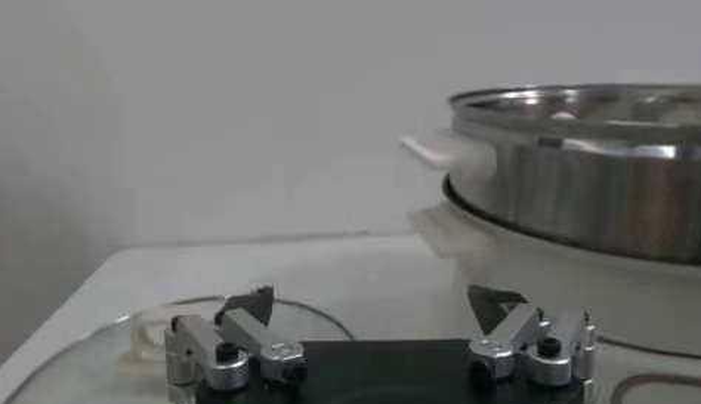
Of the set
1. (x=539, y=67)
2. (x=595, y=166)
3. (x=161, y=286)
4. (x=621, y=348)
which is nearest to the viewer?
(x=595, y=166)

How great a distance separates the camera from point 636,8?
2.097 feet

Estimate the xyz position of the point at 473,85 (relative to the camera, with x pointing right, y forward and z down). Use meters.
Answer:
(0.167, 0.654, -0.159)

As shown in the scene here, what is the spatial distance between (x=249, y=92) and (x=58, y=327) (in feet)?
1.132

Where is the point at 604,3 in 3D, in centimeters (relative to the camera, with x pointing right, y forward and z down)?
(33.8, 63.4, -26.4)

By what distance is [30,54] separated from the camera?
23.48 inches

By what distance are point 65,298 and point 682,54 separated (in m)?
0.937

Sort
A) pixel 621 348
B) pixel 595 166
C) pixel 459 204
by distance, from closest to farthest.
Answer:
pixel 595 166 → pixel 621 348 → pixel 459 204

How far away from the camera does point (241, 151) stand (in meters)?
0.654

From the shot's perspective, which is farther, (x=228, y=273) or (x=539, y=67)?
(x=539, y=67)

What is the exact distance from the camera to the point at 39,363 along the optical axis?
430 mm

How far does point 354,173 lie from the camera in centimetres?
67.6

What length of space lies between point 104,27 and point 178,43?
92mm

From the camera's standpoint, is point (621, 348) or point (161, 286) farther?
point (161, 286)

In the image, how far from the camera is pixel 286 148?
0.658 meters

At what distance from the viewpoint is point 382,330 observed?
1.533ft

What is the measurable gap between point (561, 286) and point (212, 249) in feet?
1.601

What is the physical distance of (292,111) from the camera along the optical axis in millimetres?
644

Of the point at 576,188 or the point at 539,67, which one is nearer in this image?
the point at 576,188

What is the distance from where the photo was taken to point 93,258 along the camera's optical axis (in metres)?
0.682

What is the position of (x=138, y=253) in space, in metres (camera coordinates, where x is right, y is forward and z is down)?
(-0.287, 0.655, 0.069)

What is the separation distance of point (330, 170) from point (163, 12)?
29.4cm

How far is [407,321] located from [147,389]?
0.239 meters
